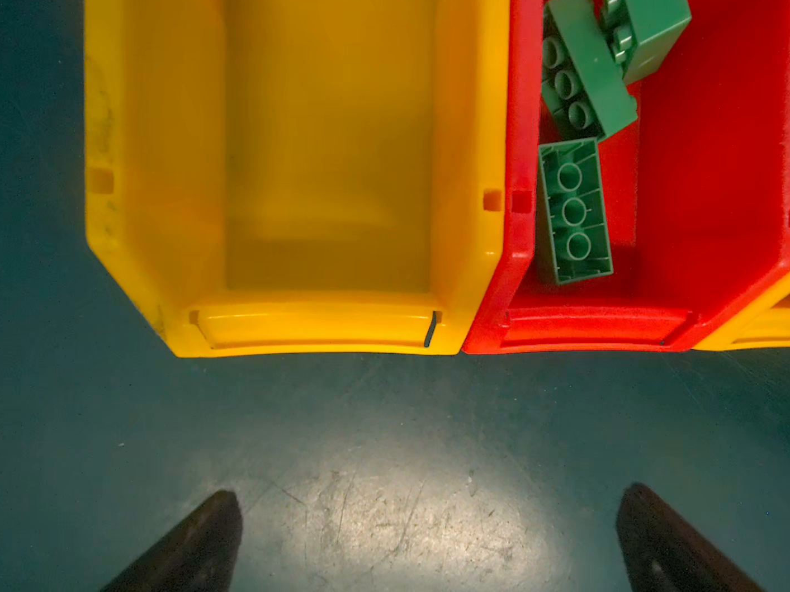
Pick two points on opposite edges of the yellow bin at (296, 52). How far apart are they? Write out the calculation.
Physical size ~ 12.0 cm
Edges: (85, 138), (504, 138)
Apparent size = 504 - 85 = 419 px
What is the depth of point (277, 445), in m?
0.192
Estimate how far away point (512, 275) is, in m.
0.131
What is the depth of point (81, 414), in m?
0.177
